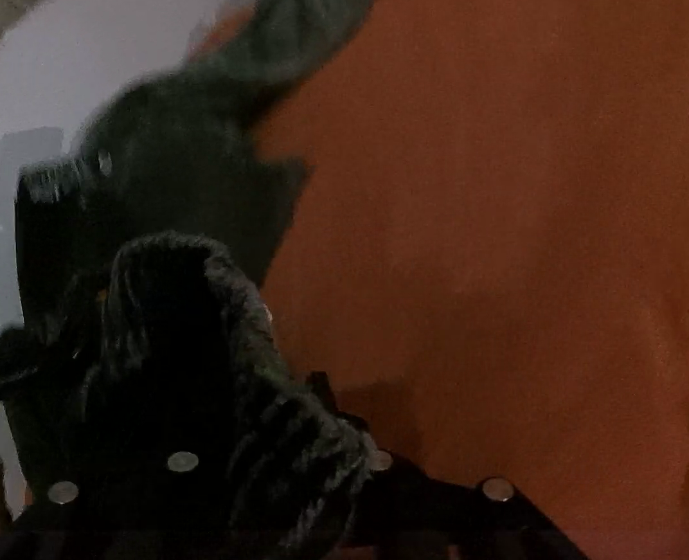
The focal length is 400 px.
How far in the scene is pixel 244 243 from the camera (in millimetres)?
338

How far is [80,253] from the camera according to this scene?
1.095ft

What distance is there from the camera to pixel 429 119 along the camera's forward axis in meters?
0.295

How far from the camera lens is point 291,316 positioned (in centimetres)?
29.6

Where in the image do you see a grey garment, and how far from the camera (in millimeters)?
(304, 18), 420 millimeters

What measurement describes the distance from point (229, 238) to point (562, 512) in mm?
323

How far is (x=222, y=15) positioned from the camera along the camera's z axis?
2.966 ft

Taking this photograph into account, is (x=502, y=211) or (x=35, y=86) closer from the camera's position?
(x=502, y=211)

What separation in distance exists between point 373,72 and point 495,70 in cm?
13.8

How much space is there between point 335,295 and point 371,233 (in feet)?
0.169

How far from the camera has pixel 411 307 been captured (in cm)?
24.1

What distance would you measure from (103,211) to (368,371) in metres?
0.298

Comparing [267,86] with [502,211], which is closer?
[502,211]

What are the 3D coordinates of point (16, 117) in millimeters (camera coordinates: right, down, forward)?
(-580, -303, 483)

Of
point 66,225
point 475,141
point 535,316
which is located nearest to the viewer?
point 535,316

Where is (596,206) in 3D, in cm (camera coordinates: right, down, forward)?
(14.6, -4.1, 19.0)

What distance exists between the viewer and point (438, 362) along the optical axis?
215 millimetres

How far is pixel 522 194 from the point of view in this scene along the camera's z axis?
22.4 cm
